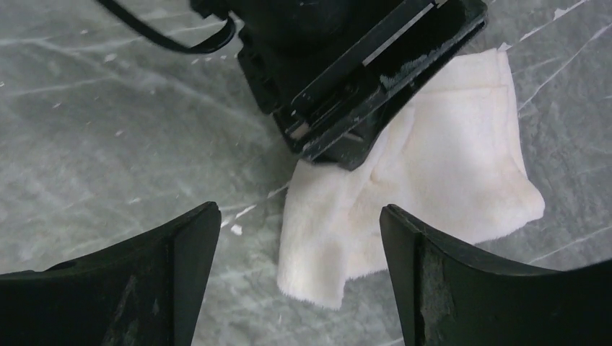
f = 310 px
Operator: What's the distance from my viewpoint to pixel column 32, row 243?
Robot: 20 centimeters
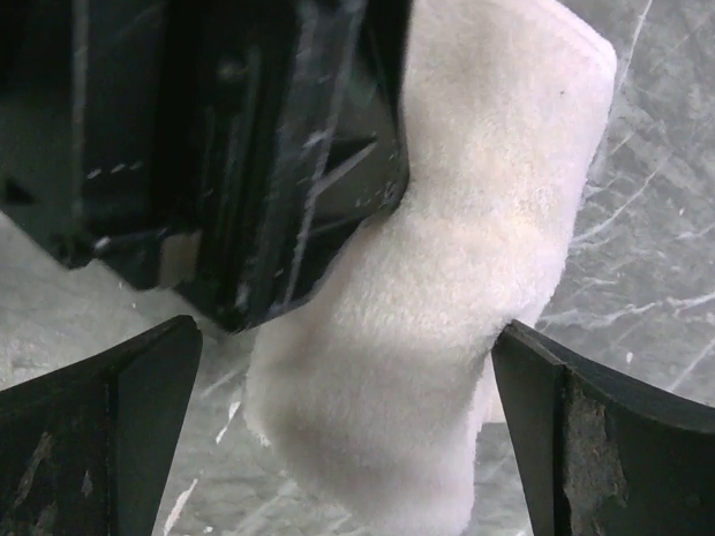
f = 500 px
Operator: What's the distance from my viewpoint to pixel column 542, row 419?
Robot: 11 centimeters
